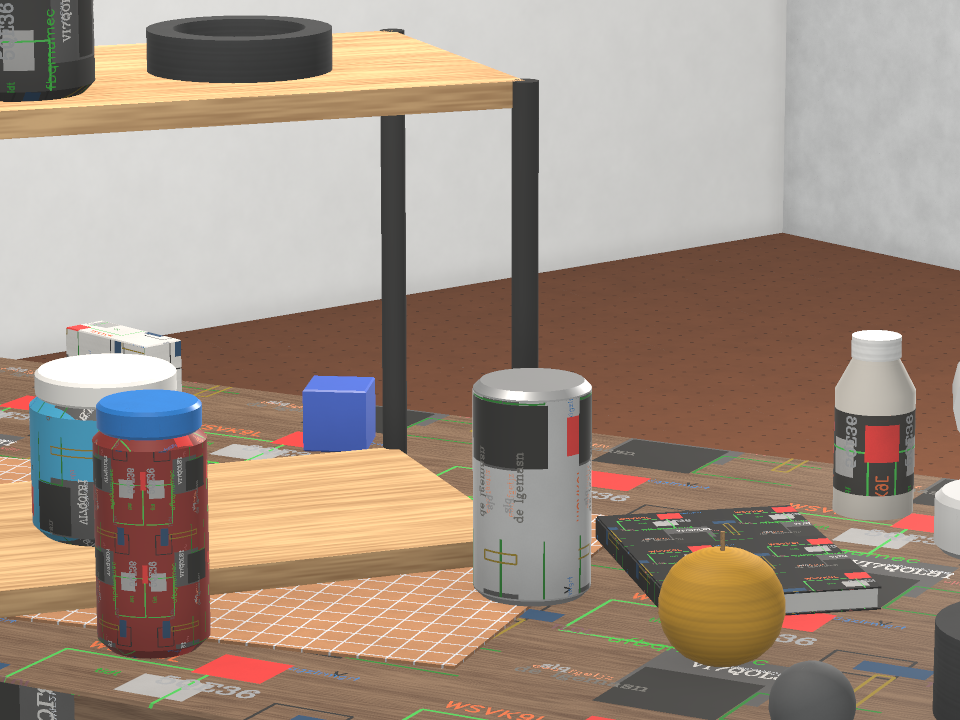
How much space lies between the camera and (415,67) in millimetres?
2076

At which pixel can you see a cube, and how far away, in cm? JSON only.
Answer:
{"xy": [338, 413], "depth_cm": 233.6}

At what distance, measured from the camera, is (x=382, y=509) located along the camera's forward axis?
2.142 meters

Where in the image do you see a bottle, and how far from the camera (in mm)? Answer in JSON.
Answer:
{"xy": [874, 431], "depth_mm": 2169}

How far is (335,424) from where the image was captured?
2338 millimetres

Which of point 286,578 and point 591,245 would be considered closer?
point 286,578

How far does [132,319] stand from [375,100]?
11.395ft

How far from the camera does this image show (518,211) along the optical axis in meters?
2.036

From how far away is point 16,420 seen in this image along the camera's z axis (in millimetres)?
2428

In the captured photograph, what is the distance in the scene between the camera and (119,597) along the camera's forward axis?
1900 millimetres

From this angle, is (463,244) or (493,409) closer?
(493,409)

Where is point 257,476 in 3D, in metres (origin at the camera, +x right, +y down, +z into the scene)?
(-0.136, 0.071, 2.217)

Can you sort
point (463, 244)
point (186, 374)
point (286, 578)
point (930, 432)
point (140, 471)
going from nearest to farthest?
point (140, 471) < point (286, 578) < point (930, 432) < point (186, 374) < point (463, 244)

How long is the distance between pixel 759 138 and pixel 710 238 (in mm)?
195

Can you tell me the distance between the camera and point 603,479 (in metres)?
2.275

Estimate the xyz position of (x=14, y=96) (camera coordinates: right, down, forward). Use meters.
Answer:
(-0.251, -0.142, 1.949)

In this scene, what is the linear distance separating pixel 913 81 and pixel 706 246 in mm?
461

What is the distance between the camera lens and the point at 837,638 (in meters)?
1.950

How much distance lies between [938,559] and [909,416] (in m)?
0.113
